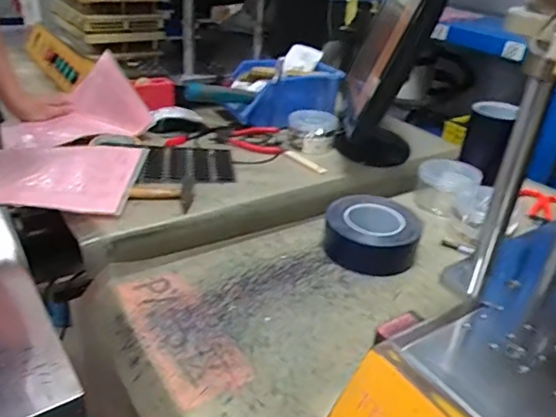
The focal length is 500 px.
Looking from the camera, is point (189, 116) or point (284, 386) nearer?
point (284, 386)

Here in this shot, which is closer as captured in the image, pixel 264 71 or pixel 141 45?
pixel 264 71

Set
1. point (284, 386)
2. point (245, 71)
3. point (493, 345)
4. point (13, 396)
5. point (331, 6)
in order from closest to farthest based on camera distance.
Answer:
point (493, 345) < point (284, 386) < point (13, 396) < point (245, 71) < point (331, 6)

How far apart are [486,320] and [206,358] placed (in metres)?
0.281

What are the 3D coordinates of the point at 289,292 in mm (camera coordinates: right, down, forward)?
(14, 106, 631)

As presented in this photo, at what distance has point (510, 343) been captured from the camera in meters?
0.453

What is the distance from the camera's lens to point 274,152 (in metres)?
1.008

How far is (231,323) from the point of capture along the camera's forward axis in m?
0.573

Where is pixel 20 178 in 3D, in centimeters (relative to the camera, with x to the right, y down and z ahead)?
(-40.0, -4.7, 77.3)

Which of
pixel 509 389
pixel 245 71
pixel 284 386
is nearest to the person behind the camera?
pixel 509 389

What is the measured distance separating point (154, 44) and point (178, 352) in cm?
98.3

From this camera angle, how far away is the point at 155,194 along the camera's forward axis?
0.783 meters

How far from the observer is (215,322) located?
1.872 feet

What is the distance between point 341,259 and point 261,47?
74.6cm

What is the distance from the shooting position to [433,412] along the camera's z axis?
1.282 feet

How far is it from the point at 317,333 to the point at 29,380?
14.19 inches

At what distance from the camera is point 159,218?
2.448 feet

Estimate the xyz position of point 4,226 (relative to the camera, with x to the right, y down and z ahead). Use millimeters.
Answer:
(-506, 33, 919)

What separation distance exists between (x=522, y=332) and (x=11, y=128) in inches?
39.50

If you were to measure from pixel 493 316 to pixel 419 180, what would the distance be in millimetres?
412

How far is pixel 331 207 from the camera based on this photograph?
0.725 metres

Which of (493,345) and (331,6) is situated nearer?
(493,345)

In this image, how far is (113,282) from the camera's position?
622 mm
